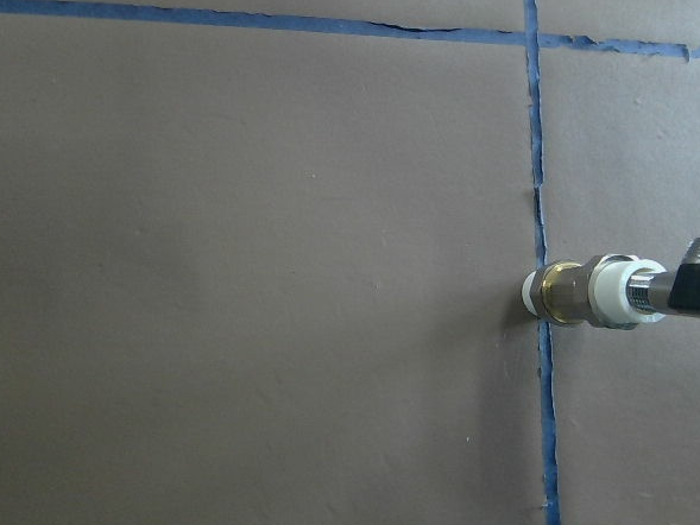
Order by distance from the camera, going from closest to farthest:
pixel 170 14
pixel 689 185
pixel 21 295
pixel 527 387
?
pixel 21 295, pixel 170 14, pixel 527 387, pixel 689 185

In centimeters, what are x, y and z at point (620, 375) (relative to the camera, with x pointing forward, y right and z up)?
(38.0, 18.6, -7.8)

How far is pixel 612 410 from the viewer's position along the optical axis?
37.7 cm

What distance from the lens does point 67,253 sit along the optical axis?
321mm

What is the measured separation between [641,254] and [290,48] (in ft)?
0.916

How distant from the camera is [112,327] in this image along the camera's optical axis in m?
0.323

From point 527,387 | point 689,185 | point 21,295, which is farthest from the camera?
point 689,185

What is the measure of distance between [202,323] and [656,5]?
396 millimetres

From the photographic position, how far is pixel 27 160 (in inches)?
12.64

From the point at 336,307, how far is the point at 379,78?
152 mm

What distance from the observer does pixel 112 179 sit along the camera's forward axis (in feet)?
1.079

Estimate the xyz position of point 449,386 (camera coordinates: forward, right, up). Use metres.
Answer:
(0.357, 0.064, -0.080)

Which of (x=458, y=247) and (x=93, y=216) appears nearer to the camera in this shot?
(x=93, y=216)

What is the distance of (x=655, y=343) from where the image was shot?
15.21 inches

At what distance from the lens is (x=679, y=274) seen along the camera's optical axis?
246 millimetres

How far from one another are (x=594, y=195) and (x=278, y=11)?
0.812 feet

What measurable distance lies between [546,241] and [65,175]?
30.7 centimetres

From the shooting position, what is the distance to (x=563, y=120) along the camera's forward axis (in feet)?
1.265

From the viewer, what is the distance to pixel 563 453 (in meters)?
0.368

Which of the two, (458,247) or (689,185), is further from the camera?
(689,185)

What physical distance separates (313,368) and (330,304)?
4.1 centimetres

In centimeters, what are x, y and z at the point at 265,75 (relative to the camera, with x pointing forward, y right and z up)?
(35.0, -5.3, 11.9)
